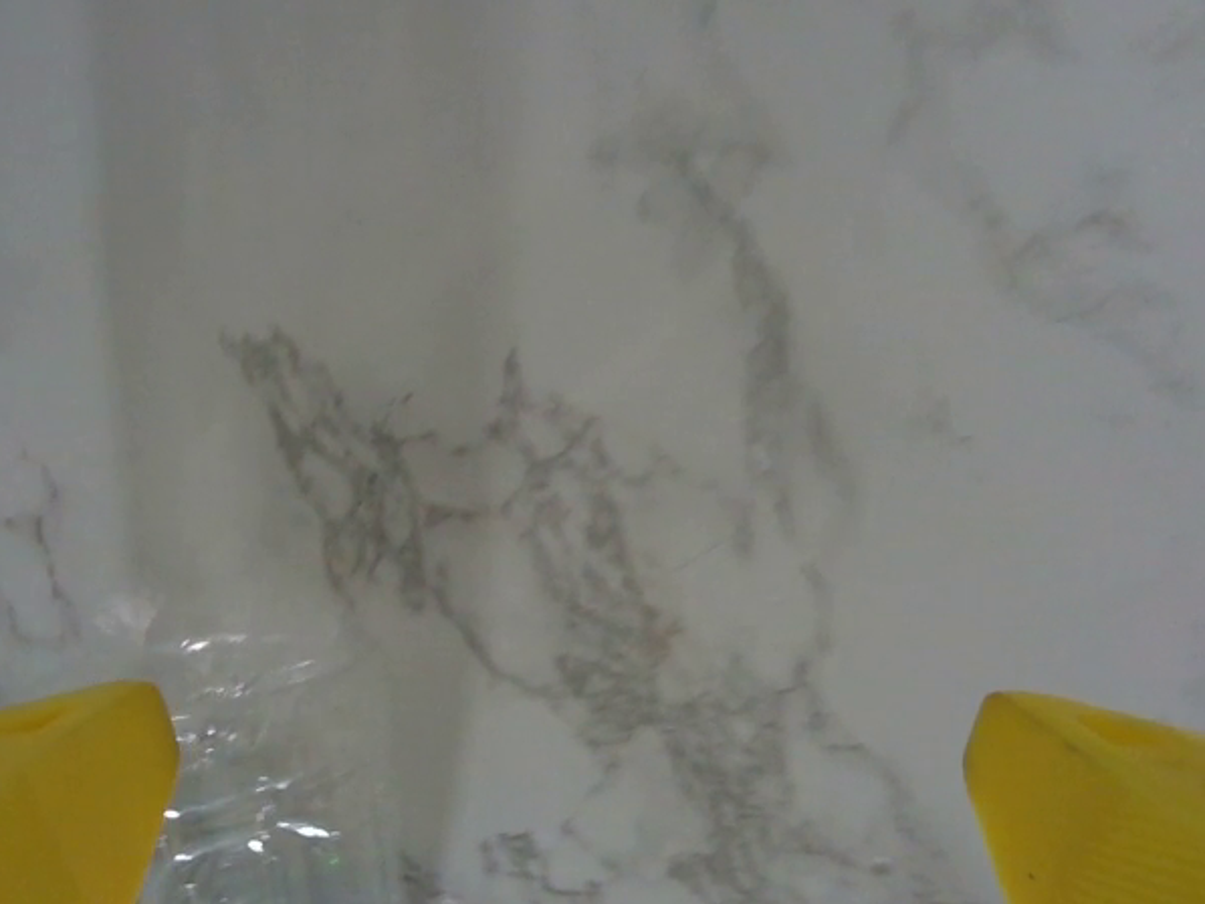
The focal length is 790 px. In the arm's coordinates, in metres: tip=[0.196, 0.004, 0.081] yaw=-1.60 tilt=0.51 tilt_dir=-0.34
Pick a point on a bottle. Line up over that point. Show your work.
Bottle: at (273, 872)
Spot straight below the gripper: (512, 612)
Error right in the image ≈ -0.048 m
Error up in the image ≈ -0.053 m
Image right, in the arm's axes = (cos(yaw), sin(yaw)) = (cos(-1.60), sin(-1.60)) = (-0.029, -1.000)
Image up, in the arm's axes = (-sin(yaw), cos(yaw)) = (1.000, -0.029)
Move = error right · image right + error up · image up = -0.048 · (-0.029, -1.000) + (-0.053) · (1.000, -0.029) = (-0.052, 0.050) m
Target = tip + move = (0.196, 0.004) + (-0.052, 0.050) = (0.144, 0.054) m
Distance to move = √((-0.052)² + 0.050²) = 0.072 m
Lined up before moving (within 0.02 m)? 0.072 ≥ 0.02, so no
